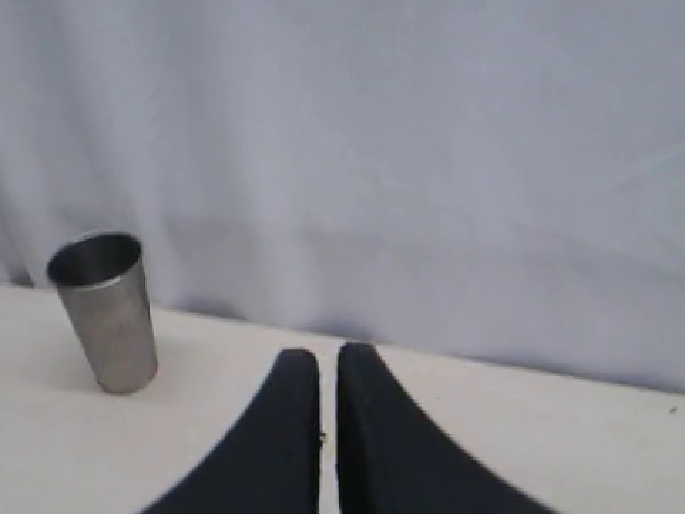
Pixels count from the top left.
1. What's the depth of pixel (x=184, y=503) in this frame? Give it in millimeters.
69 millimeters
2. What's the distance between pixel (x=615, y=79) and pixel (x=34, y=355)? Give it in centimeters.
63.4 centimeters
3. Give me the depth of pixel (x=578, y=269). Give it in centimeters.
64.4 centimeters
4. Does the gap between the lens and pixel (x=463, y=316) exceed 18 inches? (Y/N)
Y
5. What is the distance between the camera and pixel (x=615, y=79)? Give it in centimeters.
53.9 centimeters
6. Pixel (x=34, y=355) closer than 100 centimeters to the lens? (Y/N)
Y
